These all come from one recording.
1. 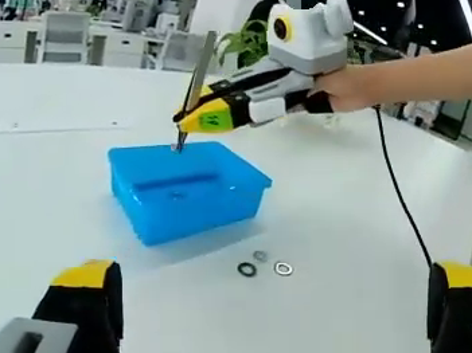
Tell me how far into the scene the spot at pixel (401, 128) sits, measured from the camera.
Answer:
approximately 1276 mm
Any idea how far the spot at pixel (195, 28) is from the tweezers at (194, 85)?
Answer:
approximately 3769 mm
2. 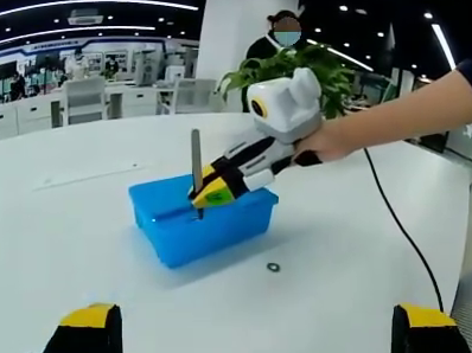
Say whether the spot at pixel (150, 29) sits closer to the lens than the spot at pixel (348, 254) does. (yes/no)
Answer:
no
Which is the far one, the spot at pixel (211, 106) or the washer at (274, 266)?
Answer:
the spot at pixel (211, 106)
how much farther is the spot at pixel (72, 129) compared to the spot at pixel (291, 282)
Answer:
approximately 540 mm
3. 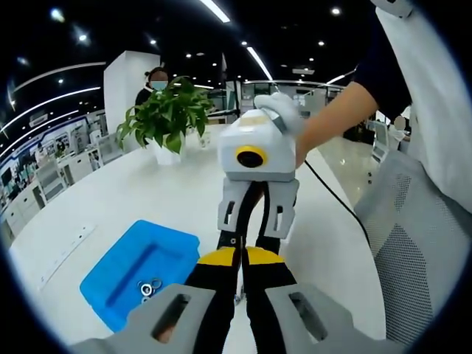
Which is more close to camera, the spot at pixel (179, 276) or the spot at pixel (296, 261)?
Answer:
the spot at pixel (179, 276)
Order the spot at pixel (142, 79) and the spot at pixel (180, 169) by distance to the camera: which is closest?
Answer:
the spot at pixel (180, 169)
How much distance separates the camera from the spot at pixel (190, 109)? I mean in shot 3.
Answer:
approximately 480 mm
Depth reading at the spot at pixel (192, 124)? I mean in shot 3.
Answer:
approximately 509 mm
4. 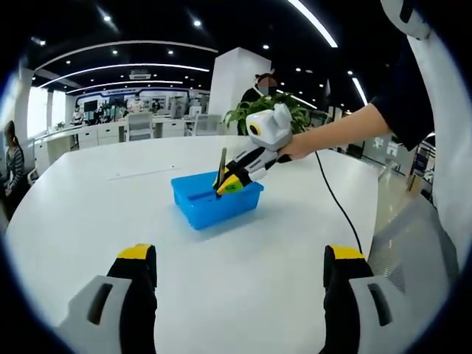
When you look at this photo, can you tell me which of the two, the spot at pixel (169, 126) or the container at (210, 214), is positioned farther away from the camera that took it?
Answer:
the spot at pixel (169, 126)
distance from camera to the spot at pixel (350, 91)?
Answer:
approximately 3348 mm
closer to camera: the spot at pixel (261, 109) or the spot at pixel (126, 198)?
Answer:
the spot at pixel (126, 198)
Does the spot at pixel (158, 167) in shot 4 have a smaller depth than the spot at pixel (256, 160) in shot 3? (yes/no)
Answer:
no
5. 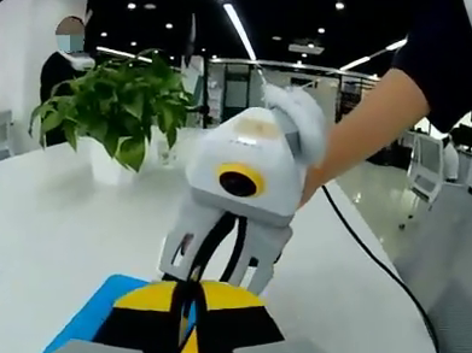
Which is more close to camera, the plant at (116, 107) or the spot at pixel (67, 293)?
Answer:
the spot at pixel (67, 293)
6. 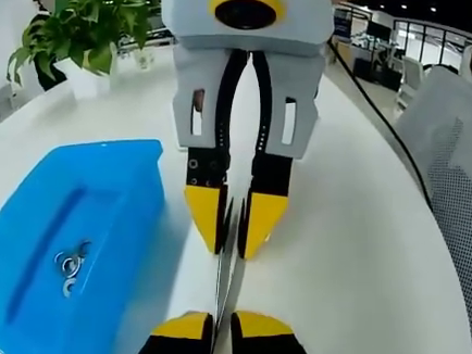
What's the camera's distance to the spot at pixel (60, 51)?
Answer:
approximately 317 mm
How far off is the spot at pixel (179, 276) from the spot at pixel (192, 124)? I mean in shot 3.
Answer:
approximately 481 mm
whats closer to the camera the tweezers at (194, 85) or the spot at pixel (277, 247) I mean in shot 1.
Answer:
the tweezers at (194, 85)
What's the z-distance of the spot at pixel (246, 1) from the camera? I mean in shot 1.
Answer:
approximately 2848 mm
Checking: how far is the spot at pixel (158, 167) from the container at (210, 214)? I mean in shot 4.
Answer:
approximately 341 mm
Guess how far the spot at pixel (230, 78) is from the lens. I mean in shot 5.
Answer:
approximately 5505 mm
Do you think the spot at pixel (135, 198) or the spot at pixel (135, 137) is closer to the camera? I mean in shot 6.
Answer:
the spot at pixel (135, 198)
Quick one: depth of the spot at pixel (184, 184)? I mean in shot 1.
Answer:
approximately 379 mm
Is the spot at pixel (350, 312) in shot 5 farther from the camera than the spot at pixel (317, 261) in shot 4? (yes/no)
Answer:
yes
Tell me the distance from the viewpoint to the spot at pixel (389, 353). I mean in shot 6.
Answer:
approximately 85 mm
